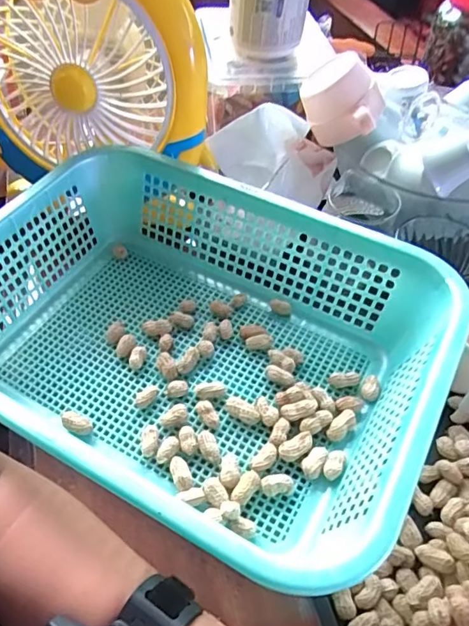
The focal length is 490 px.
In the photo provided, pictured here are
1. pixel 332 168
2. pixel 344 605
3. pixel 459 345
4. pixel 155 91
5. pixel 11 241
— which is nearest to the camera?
pixel 344 605

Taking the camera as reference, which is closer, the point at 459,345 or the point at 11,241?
the point at 459,345

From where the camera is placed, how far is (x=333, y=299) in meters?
0.485

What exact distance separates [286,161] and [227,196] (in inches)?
4.11

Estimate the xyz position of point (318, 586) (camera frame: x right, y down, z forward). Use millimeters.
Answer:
(42, 143, 249)

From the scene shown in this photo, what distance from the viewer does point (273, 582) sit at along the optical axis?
0.253 meters

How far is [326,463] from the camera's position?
38.5 cm

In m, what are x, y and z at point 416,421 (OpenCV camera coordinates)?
(0.117, 0.072, 0.325)

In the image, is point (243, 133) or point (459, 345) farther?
point (243, 133)

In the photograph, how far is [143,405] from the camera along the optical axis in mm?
418

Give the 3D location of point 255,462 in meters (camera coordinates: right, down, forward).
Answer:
(0.015, 0.119, 0.381)

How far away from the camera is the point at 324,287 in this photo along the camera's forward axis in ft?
1.576

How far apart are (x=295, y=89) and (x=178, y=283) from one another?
0.862ft

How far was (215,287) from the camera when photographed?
52.8cm

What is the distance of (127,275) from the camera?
20.96 inches

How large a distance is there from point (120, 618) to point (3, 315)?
0.969ft

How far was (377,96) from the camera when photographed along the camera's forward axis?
0.550 meters

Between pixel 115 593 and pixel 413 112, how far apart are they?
1.744 ft

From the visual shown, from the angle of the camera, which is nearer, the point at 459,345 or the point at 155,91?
the point at 459,345

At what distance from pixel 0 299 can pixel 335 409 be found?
317mm

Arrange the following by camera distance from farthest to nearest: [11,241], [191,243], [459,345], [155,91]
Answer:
[191,243]
[155,91]
[11,241]
[459,345]

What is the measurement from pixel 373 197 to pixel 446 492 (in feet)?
0.986

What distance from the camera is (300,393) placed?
0.417 metres
